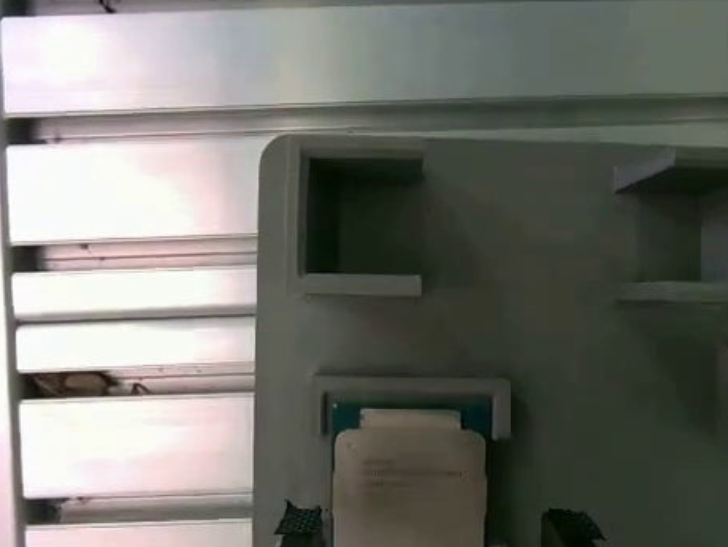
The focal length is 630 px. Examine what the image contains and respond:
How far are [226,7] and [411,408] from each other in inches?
5.36

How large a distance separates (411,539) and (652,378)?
87 millimetres

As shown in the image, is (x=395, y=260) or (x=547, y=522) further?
(x=395, y=260)

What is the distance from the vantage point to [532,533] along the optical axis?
0.19 m

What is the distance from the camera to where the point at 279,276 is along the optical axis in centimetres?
19.0

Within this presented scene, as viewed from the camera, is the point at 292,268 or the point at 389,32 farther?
the point at 389,32

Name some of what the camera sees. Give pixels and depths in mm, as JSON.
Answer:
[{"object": "fixture tray", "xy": [573, 351], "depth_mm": 187}, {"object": "cpu", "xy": [409, 490], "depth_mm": 174}]

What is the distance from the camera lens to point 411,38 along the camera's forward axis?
0.643ft

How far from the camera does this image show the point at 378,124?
0.649 ft

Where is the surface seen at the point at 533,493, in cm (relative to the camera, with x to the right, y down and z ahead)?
(5.2, 6.7, 18.7)

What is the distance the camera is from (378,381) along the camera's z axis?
0.582 ft

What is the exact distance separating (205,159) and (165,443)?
89 millimetres

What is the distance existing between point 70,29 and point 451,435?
6.67 inches

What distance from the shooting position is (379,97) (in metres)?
0.20

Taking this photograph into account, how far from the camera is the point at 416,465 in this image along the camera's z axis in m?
0.17

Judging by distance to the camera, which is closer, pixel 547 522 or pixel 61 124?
pixel 547 522

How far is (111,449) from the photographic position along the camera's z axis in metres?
0.20

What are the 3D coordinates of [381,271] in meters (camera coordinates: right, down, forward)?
(0.005, 0.000, 0.189)
